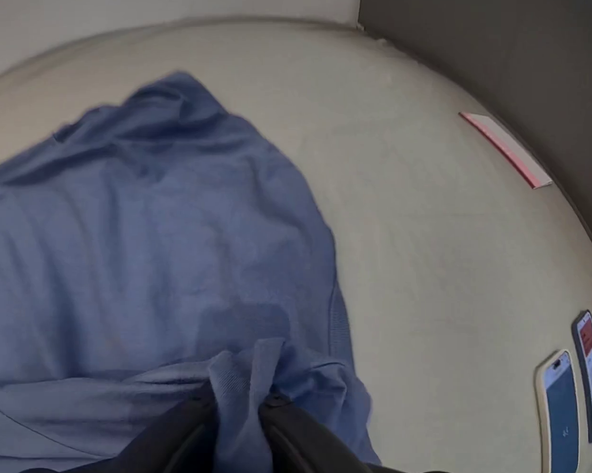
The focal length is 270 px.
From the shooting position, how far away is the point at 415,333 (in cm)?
17.0

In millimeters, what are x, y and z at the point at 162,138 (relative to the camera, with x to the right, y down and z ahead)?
(-123, -99, 229)

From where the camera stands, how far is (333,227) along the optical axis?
0.211m

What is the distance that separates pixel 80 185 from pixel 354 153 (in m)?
0.271

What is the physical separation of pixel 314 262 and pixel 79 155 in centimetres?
24.0

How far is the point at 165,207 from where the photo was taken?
0.628 feet

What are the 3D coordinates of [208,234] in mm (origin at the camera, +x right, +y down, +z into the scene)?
(-61, -2, 184)

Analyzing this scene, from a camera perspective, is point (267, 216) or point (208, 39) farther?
point (208, 39)

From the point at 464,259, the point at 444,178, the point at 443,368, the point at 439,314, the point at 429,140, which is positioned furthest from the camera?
the point at 429,140

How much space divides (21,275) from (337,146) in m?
0.322

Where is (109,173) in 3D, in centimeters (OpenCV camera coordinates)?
(-16.1, -6.2, 19.7)

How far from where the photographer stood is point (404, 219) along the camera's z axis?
0.767 ft

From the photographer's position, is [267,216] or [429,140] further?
[429,140]

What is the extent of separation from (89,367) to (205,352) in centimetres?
8.0

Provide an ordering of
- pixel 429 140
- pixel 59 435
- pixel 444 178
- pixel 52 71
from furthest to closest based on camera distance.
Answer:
pixel 52 71 > pixel 429 140 > pixel 444 178 > pixel 59 435

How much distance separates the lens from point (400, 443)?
124mm

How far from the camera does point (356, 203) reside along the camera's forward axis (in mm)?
233

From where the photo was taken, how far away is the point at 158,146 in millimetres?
223

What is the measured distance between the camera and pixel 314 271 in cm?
18.0

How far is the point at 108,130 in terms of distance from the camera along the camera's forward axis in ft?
0.693

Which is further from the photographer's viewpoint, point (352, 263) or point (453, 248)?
point (453, 248)

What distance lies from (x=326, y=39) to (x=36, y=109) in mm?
731

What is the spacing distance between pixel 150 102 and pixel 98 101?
0.177 metres
